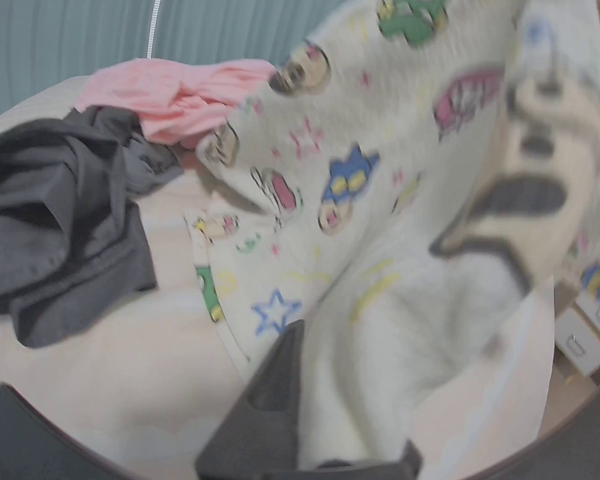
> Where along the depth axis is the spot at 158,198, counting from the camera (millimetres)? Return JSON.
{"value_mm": 193}
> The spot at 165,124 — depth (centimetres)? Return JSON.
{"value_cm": 18}
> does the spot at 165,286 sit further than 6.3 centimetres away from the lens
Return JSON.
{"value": true}
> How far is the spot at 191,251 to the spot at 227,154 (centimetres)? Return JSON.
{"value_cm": 8}
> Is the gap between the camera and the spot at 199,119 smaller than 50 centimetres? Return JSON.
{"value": true}
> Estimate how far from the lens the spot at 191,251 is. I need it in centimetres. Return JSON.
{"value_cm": 16}
